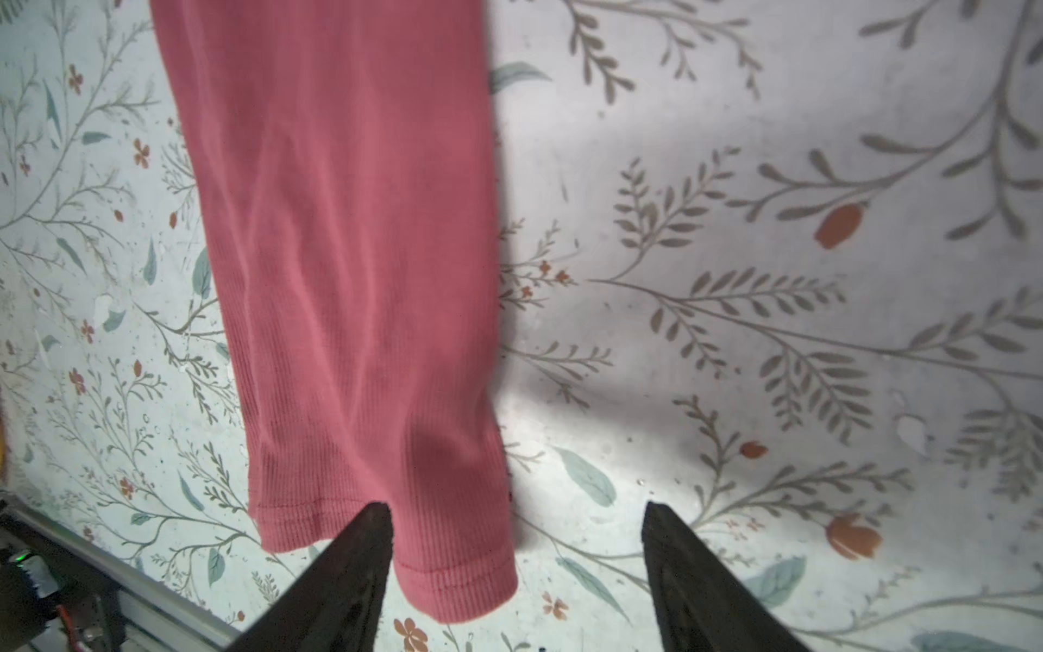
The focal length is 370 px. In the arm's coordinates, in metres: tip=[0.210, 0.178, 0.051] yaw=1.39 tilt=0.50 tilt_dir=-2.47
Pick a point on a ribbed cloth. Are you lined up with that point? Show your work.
Ribbed cloth: at (334, 110)
Spot straight below the gripper: (555, 453)
Offset right in the image ≈ -0.075 m
Offset up in the image ≈ 0.111 m
Image right, in the arm's axes = (cos(yaw), sin(yaw)) = (cos(1.39), sin(1.39)) = (0.180, 0.984)
Image up, in the arm's axes = (-sin(yaw), cos(yaw)) = (-0.984, 0.180)
Move = offset right * image right + offset up * image up = -0.075 * (0.180, 0.984) + 0.111 * (-0.984, 0.180) = (-0.123, -0.054) m
New position = tip + move = (0.210, 0.178) + (-0.123, -0.054) = (0.087, 0.124) m
Distance to move = sqrt((-0.123)^2 + (-0.054)^2) = 0.134 m
Lined up (within 0.02 m)? 0.134 >= 0.02, so no
